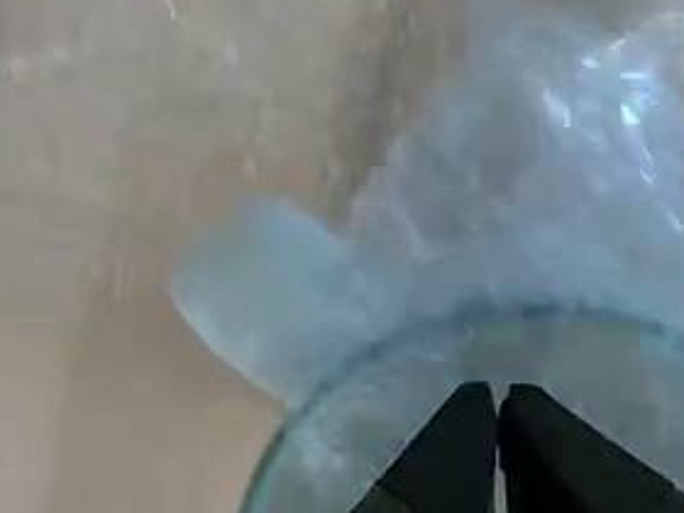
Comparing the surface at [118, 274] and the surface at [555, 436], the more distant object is the surface at [118, 274].
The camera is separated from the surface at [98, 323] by 0.182 meters.
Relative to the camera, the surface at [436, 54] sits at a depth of 0.165 meters.
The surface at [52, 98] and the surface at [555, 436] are 0.132 meters apart.
